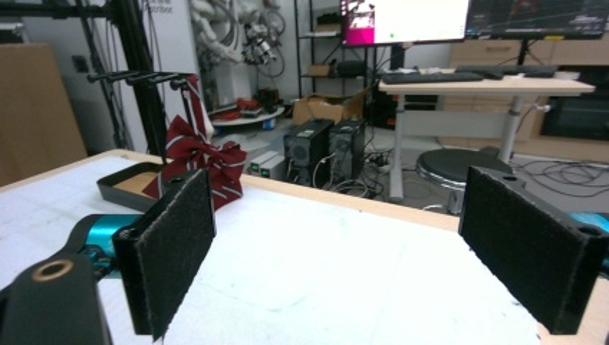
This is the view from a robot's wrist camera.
Looking through the camera, the bow at 196,157 is about 42.5 centimetres away.
Point 356,302 is at a depth of 29.7 centimetres.
Point 395,308 appears at a camera distance of 28.9 centimetres.
The direct distance between point 516,233 and the bow at 196,157 works out to 40.2 centimetres.
The z-distance from the camera to point 94,118 is 215.5 centimetres.
The vector from point 395,308 to point 356,302 has a length of 3.6 centimetres.
Seen from the camera, of point 140,289 and point 223,114 the further one is point 223,114.
